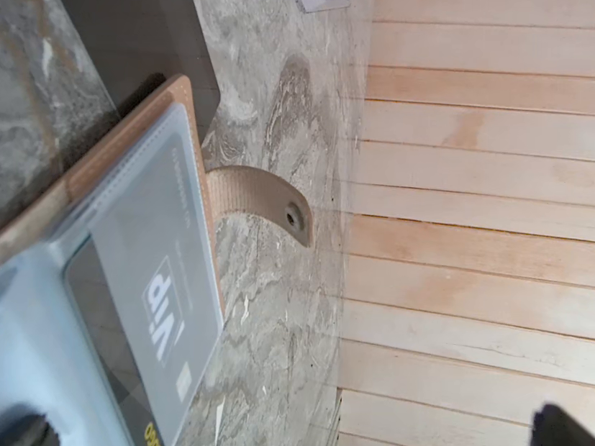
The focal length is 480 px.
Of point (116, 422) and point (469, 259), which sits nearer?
point (116, 422)

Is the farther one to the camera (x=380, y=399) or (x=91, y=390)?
(x=380, y=399)

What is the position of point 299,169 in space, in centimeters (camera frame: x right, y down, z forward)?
(0.1, -3.7, 34.4)

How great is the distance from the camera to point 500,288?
2.666 feet

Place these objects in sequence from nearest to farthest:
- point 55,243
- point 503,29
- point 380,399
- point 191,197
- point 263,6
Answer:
point 55,243, point 191,197, point 263,6, point 503,29, point 380,399

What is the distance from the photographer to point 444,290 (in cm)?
83.0

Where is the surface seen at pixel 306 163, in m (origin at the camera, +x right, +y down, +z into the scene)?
(0.006, -0.044, 0.370)

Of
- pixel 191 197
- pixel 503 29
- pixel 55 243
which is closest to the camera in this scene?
pixel 55 243

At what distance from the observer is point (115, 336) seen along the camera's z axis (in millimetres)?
122

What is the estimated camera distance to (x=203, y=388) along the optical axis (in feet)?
0.709

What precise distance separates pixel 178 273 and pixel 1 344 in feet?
0.211

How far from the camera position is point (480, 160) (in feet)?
2.621

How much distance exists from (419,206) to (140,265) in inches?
29.09

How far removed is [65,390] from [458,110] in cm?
78.7

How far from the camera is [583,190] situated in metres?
0.774

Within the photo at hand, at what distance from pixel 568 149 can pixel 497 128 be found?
0.360 ft

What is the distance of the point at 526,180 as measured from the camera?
0.789 metres

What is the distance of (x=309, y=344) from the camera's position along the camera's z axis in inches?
18.65

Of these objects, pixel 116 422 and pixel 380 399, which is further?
pixel 380 399

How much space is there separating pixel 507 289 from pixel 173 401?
753 mm

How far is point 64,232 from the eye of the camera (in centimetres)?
10.0

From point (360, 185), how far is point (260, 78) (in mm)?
620

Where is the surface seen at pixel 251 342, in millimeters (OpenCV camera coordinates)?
(-26, 60, 279)
